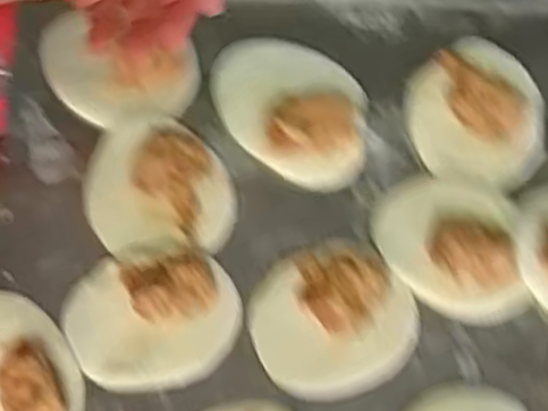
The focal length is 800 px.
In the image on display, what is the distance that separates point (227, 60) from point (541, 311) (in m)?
0.250

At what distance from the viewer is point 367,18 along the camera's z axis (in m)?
0.552

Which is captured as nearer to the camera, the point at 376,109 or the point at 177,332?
the point at 177,332

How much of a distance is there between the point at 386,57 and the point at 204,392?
24.8cm

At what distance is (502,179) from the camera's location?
51.6 centimetres

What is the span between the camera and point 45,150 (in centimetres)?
50.3

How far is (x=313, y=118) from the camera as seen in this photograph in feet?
1.640

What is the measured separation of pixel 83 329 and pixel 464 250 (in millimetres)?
231

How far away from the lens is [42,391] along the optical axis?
0.430 m

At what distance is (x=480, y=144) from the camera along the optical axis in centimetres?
51.8

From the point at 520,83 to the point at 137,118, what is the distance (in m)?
0.242

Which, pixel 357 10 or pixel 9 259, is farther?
pixel 357 10

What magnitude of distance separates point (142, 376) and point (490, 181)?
246 mm

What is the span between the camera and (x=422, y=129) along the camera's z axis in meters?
0.524

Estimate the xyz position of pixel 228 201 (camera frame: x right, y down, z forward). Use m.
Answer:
(-0.028, -0.002, 0.499)

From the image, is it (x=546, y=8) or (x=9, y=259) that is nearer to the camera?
(x=9, y=259)

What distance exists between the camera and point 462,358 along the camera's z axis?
48.7 cm

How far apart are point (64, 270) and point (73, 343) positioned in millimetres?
45

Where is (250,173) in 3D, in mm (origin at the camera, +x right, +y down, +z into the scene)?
(-15, -21, 512)

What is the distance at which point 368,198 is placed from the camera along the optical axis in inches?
20.45

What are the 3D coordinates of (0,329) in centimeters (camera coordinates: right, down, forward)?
(-16.3, 7.4, 46.7)
